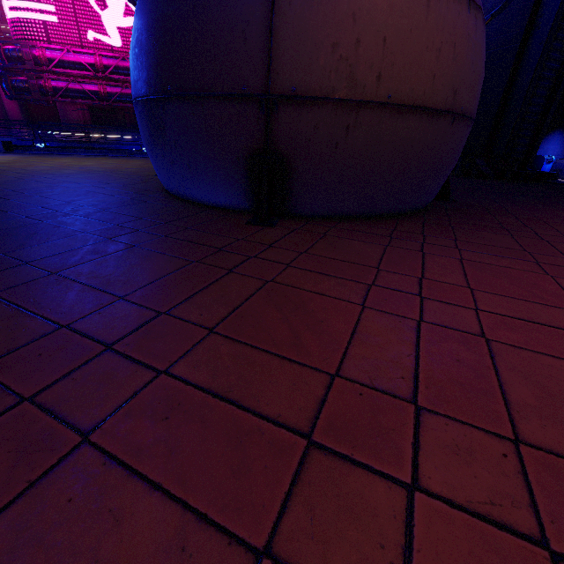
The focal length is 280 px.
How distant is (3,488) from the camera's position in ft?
3.45

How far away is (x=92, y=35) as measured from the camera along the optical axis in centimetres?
2995

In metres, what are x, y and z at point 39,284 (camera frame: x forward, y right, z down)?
(2.40, -2.06, 0.02)

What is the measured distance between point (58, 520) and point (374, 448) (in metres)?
1.23

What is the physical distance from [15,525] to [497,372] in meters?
2.39

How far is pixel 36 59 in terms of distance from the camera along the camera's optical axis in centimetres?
2856

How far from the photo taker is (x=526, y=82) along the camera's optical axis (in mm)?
13156

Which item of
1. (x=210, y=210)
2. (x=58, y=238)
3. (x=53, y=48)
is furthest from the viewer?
(x=53, y=48)

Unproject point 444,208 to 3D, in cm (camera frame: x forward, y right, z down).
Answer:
(639, 369, -167)

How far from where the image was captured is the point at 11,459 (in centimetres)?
114

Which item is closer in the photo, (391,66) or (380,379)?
(380,379)

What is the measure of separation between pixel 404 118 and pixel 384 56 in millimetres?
837

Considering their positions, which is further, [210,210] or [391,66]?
[210,210]

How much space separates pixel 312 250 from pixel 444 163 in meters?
3.60

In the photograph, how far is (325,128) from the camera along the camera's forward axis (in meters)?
4.02

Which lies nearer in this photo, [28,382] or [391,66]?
[28,382]

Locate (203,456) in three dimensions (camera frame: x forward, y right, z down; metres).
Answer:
(1.20, -0.33, 0.74)

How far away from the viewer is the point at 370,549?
3.12 ft

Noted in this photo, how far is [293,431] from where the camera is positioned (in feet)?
4.33

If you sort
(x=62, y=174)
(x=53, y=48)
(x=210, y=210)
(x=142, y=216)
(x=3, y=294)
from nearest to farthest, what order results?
(x=3, y=294)
(x=142, y=216)
(x=210, y=210)
(x=62, y=174)
(x=53, y=48)

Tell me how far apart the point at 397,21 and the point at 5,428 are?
544cm

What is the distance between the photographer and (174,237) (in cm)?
364

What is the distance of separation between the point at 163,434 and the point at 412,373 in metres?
1.40
